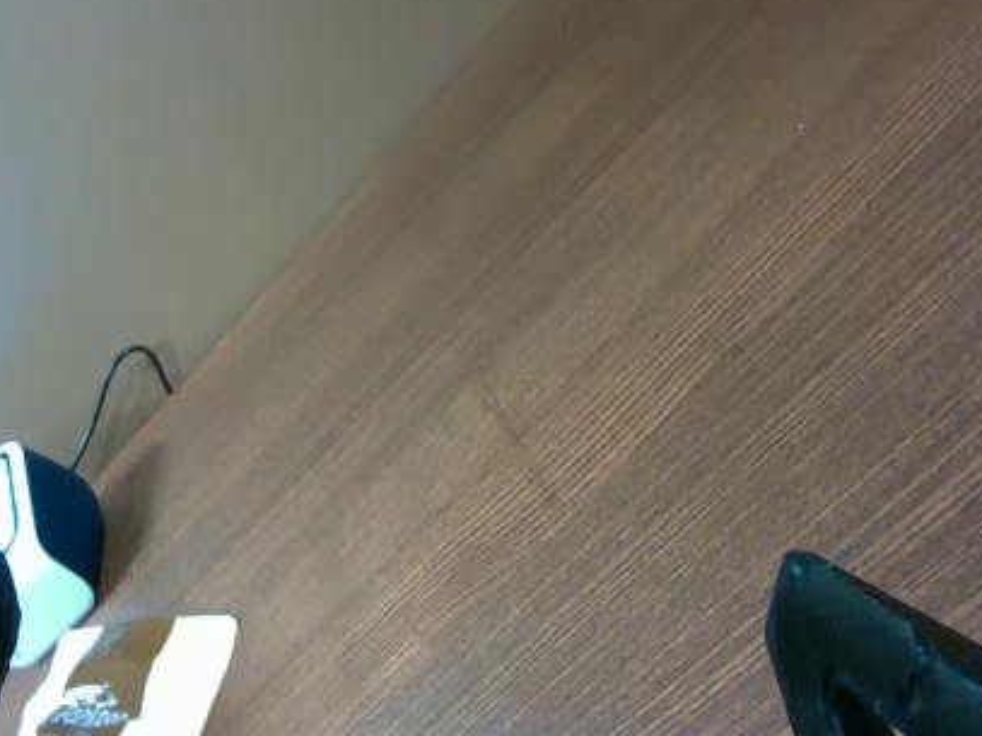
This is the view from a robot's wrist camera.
The bag @ (124, 676) lies roughly 40.1 centimetres from the fingertips.
